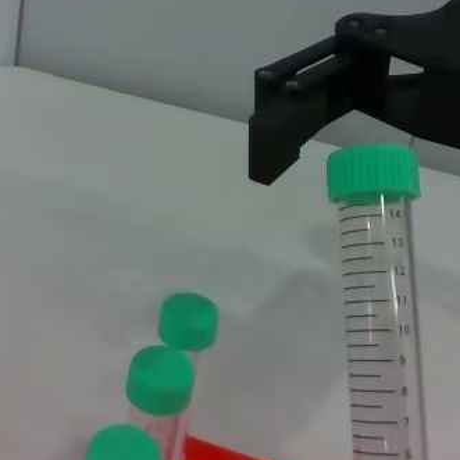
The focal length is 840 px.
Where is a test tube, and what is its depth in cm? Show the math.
Location: (161, 370)
Edge pixels: (131, 404), (183, 412)
Size in pixels = √((183 − 131)² + (412 − 404)²) = 53 px
True size ≈ 1.6 cm
Depth = focal length × true size ÷ size in pixels = 840 × 1.6 ÷ 53 = 25.4 cm
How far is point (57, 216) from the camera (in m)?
0.57
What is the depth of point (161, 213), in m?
0.60
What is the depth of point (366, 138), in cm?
80.0
